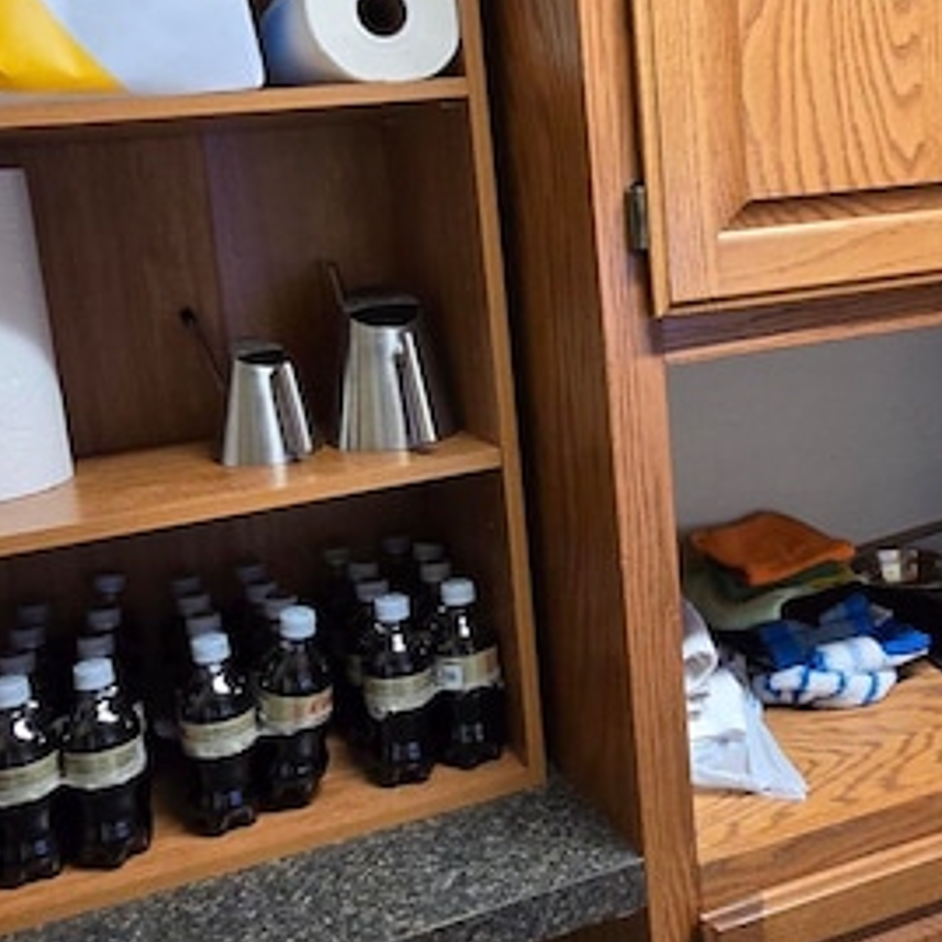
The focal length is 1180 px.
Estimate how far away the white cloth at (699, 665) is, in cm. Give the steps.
Opposite edges: (693, 604), (693, 718)
Physical size ≈ 11.5 cm
Size in pixels = 718 − 604 = 114 px
Depth = focal length × physical size ÷ size in pixels = 1180 × 11.5 ÷ 114 = 119.0 cm
